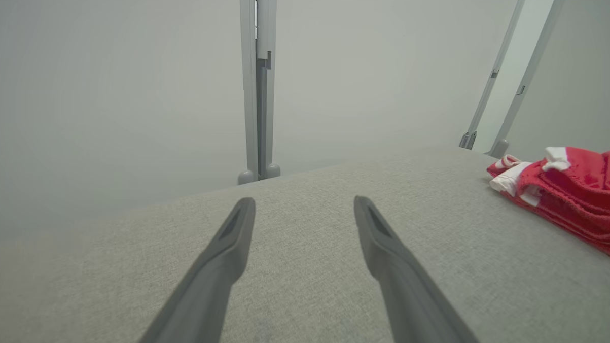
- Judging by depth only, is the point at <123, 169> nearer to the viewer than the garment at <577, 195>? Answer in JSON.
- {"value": false}
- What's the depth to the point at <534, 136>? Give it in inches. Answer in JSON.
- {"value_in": 37.7}
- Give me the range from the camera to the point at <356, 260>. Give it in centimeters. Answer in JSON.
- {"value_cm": 20.1}
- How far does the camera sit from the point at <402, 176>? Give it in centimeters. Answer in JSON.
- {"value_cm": 36.5}
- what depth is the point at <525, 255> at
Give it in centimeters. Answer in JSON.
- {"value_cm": 22.3}
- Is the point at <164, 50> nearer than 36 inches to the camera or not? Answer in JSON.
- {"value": true}
